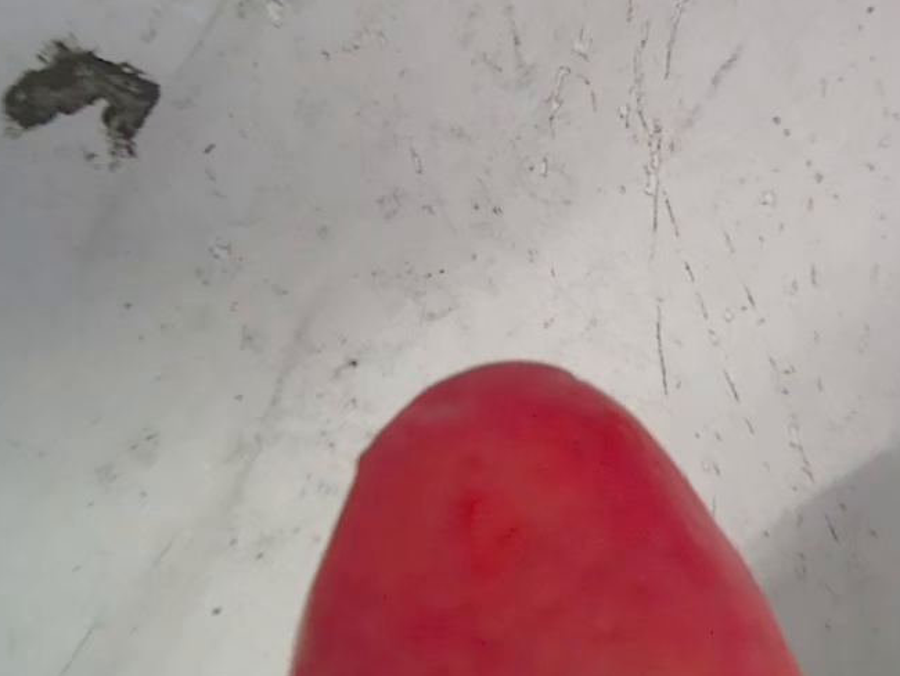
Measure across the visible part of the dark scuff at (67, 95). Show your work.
Actual span: about 2.8 cm
Endpoints: (18, 77), (144, 123)
Apparent span = sqrt((144 - 18)^2 + (123 - 77)^2) = 134 px
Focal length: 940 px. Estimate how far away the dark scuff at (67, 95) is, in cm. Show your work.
Distance from the camera = focal length * actual span / apparent span = 940 * 2.8 / 134 = 19.6 cm
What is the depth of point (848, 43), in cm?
23.9
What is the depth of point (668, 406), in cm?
22.8
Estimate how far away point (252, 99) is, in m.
0.21
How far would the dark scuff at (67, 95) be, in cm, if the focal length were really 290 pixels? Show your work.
Distance from the camera = focal length * actual span / apparent span = 290 * 2.8 / 134 = 6.1 cm
